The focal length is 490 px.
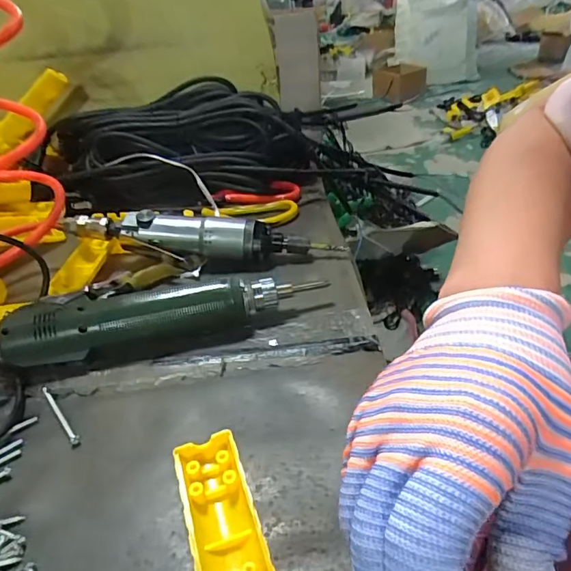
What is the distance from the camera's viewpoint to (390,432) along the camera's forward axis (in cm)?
16.8

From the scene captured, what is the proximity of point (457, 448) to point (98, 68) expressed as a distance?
665mm

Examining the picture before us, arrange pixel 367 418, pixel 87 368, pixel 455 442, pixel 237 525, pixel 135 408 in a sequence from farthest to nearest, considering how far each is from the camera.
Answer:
pixel 87 368, pixel 135 408, pixel 237 525, pixel 367 418, pixel 455 442

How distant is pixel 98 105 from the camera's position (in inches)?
25.76

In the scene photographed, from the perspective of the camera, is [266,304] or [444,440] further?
[266,304]

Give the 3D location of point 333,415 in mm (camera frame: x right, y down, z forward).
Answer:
(31, 84, 316)

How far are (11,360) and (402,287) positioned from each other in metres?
1.422

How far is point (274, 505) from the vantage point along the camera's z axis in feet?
0.873

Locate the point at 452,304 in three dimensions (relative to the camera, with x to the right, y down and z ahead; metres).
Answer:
(0.073, 0.008, 0.214)

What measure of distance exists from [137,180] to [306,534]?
1.512 ft

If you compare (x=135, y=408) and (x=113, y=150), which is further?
(x=113, y=150)

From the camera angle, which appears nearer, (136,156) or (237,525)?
(237,525)

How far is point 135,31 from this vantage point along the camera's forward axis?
0.612 m

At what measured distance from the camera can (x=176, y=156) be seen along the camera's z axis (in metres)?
0.573

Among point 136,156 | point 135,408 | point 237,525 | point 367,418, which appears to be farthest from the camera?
point 136,156

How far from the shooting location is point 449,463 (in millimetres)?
144

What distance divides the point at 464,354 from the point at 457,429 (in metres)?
0.038

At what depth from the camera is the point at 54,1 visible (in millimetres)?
586

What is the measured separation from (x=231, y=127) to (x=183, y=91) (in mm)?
82

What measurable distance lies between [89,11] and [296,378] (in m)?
0.535

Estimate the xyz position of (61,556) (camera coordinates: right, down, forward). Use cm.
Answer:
(-11.6, 14.1, 25.5)

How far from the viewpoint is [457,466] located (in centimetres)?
14.3

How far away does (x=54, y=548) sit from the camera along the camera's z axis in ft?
0.847
